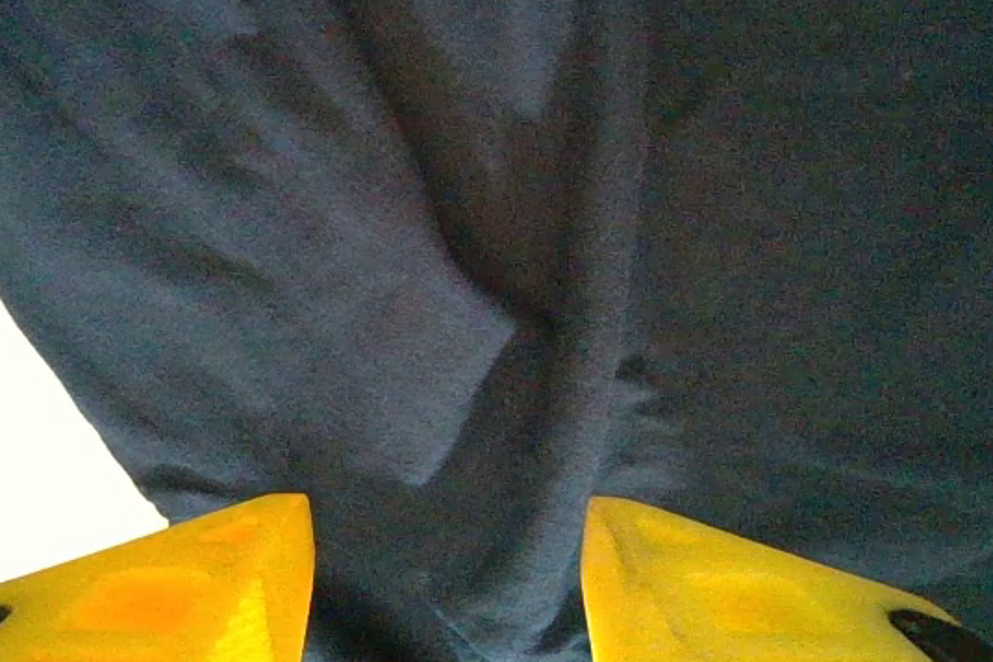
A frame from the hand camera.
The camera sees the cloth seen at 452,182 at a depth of 0.192 m.
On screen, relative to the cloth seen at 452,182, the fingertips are lower.
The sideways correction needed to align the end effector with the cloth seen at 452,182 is 0.001 m to the right.
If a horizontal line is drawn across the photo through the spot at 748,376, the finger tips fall below it.
